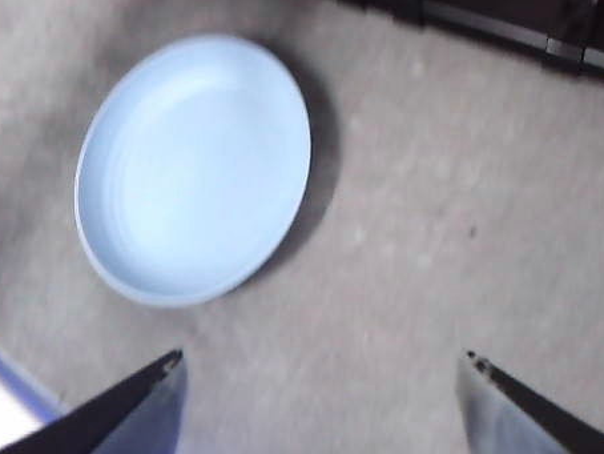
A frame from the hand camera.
Which is farther out, the point at (41, 336) or the point at (455, 157)?
Answer:
the point at (41, 336)
What's the depth to the point at (212, 173), in centimetres?
Answer:
46.2 centimetres
Based on this photo, what's the distance between the point at (116, 306) and the point at (154, 340), in centimetres?
Answer:
4.6 centimetres
